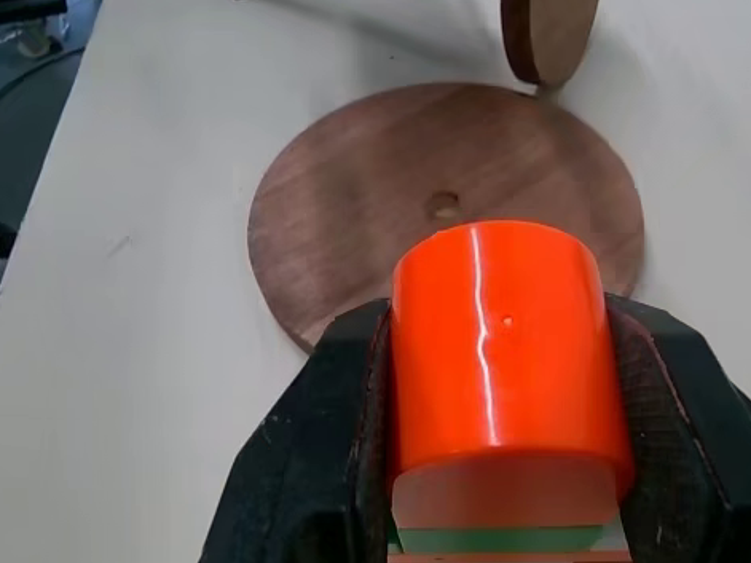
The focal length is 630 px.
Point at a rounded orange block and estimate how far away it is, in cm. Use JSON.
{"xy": [507, 356], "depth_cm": 7.7}
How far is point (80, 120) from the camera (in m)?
0.280
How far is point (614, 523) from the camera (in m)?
0.089
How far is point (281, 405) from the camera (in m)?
0.071
